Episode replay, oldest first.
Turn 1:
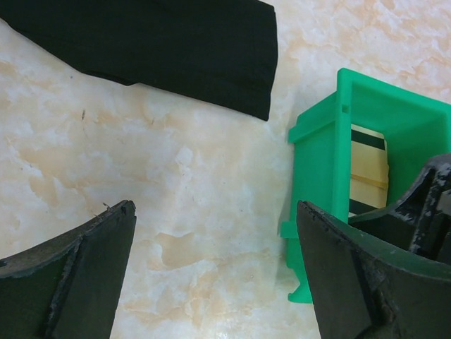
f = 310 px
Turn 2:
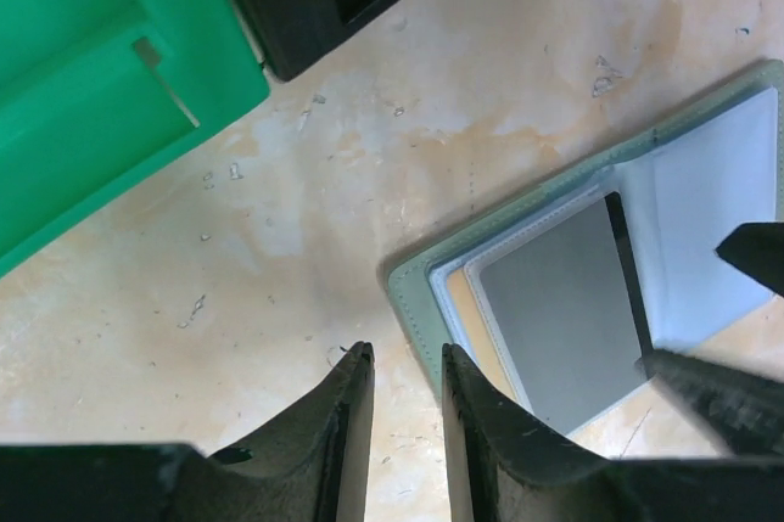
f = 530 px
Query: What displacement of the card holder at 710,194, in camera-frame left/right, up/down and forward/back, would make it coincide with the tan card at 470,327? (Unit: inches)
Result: left: 3.5 inches; down: 1.9 inches; back: 0.7 inches
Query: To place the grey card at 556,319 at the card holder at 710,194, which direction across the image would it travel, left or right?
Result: right
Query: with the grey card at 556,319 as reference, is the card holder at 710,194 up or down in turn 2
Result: up
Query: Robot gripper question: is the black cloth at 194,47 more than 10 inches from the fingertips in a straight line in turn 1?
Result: no
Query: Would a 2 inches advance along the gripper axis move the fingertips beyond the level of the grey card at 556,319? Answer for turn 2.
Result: yes
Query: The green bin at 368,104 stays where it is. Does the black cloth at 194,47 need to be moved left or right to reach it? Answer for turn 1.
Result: right
